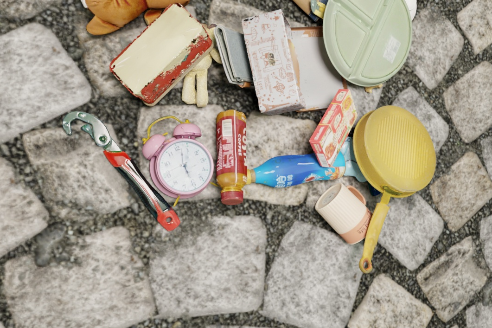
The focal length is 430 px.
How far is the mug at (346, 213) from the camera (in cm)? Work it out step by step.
Endpoints: (322, 193), (365, 236)
True size ≈ 12.8 cm
Size in the image = √((365 - 322)² + (236 - 193)²) = 61 px
Distance from the camera = focal length × true size / size in the image = 430 × 12.8 / 61 = 90.2 cm
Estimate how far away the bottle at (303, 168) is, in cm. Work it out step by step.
Endpoints: (250, 175), (345, 165)
True size ≈ 19.3 cm
Size in the image = √((345 - 250)² + (175 - 165)²) = 96 px
Distance from the camera = focal length × true size / size in the image = 430 × 19.3 / 96 = 86.4 cm
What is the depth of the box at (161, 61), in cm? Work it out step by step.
Endpoints: (127, 89), (197, 20)
True size ≈ 17.0 cm
Size in the image = √((197 - 127)² + (89 - 20)²) = 98 px
Distance from the camera = focal length × true size / size in the image = 430 × 17.0 / 98 = 74.6 cm
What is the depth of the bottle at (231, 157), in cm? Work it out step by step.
Endpoints: (231, 109), (231, 205)
True size ≈ 17.9 cm
Size in the image = 205 - 109 = 96 px
Distance from the camera = focal length × true size / size in the image = 430 × 17.9 / 96 = 80.2 cm
